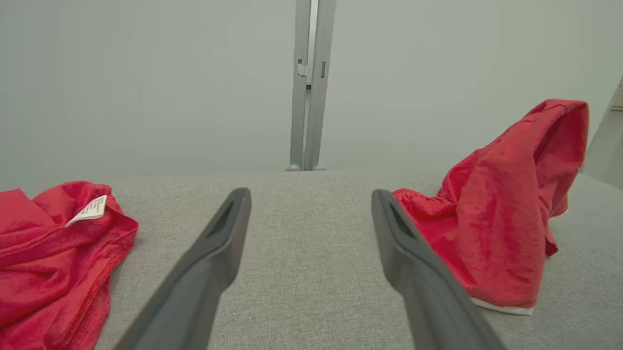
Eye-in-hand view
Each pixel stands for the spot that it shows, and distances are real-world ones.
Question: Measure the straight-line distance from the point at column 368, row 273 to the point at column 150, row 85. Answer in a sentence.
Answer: A straight line from the point at column 368, row 273 to the point at column 150, row 85 would be 61.4 centimeters long.

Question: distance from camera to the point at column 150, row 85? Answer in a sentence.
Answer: The estimated depth of the point at column 150, row 85 from the camera is 64.4 centimeters.

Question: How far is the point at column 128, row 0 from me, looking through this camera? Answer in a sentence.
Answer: The camera sees the point at column 128, row 0 at a depth of 57.0 centimeters.

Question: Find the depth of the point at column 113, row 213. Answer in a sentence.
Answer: The depth of the point at column 113, row 213 is 28.2 centimeters.

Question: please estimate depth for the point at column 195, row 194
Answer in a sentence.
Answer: Looking through the camera, the point at column 195, row 194 is about 38.6 centimeters away.

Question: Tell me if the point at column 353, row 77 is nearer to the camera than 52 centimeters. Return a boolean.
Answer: False

